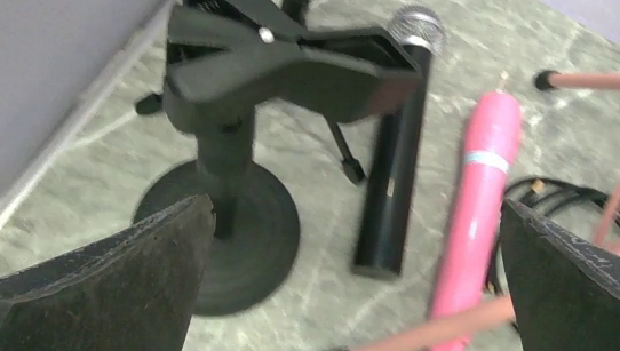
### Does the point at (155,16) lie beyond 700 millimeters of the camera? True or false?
false

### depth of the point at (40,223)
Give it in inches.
It's about 13.3 inches away.

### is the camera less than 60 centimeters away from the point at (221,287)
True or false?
true

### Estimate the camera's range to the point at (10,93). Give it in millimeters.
It's 321 millimeters away.

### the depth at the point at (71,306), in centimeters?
Roughly 8.8 centimeters from the viewpoint.

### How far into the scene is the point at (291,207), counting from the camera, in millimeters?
360 millimeters or so.

